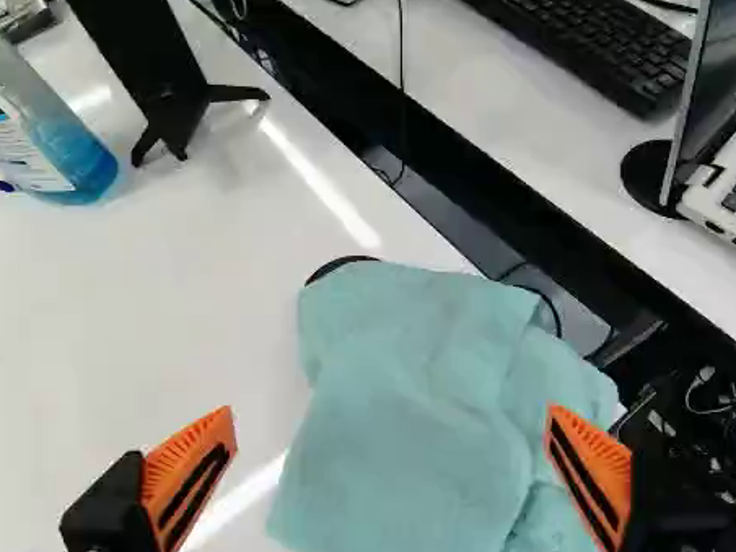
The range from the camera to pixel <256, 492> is 24.5 cm.
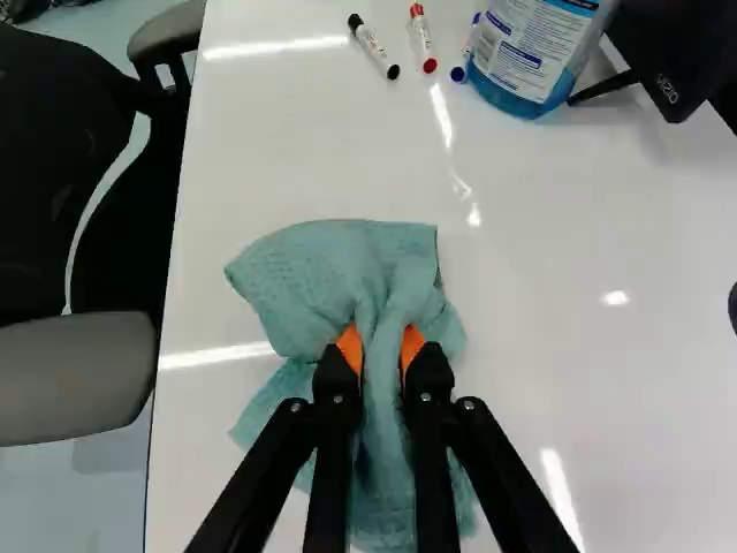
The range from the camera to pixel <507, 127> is 29.1 cm.
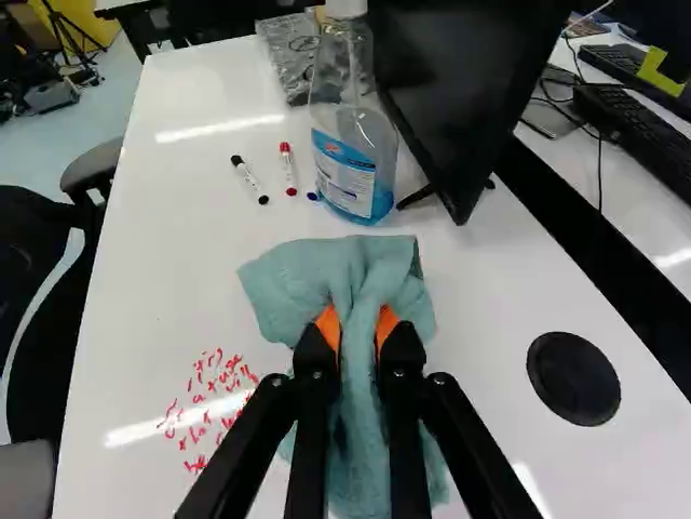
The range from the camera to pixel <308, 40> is 61.3 cm.
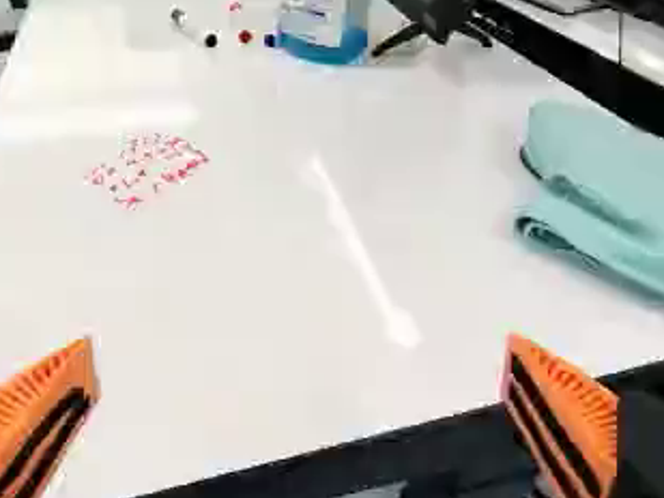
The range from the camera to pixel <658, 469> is 11.5 cm.
